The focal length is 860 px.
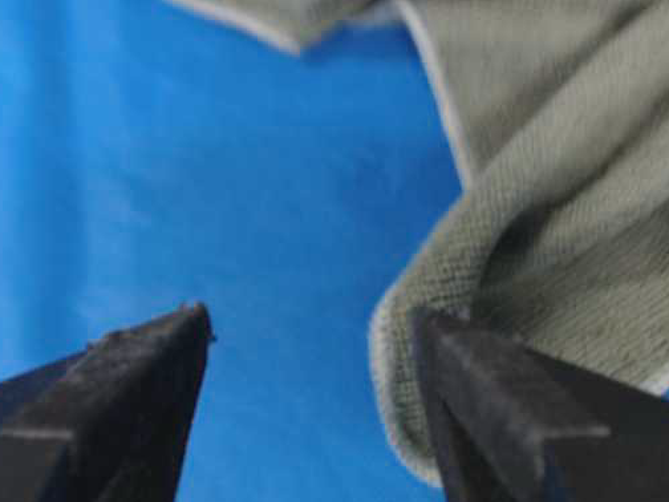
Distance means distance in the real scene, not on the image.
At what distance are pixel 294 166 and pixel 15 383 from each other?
0.524ft

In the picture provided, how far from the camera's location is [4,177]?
0.893 ft

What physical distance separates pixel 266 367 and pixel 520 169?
0.091 meters

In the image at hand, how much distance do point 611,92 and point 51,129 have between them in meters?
0.170

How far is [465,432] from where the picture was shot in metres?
0.132

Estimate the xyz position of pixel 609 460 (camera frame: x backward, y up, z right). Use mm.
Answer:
(-91, -22, 29)

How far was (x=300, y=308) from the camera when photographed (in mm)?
252

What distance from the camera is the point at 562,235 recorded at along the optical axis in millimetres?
240

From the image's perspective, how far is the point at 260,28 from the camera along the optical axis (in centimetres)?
26.8

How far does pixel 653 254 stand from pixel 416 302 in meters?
0.070

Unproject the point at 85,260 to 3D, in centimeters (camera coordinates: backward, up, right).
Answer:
(-26.3, -0.3, -7.6)

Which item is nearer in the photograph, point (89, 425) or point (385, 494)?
point (89, 425)

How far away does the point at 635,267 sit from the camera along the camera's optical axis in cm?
24.1

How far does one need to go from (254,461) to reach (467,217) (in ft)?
0.298

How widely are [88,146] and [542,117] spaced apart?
13.9cm

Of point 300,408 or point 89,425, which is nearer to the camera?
point 89,425

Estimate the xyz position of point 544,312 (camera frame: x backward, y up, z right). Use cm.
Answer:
(-24.0, -1.7, 5.8)

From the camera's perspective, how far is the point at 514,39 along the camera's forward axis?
25.8 centimetres

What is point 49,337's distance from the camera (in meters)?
0.257

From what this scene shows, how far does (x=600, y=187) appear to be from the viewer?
238 mm
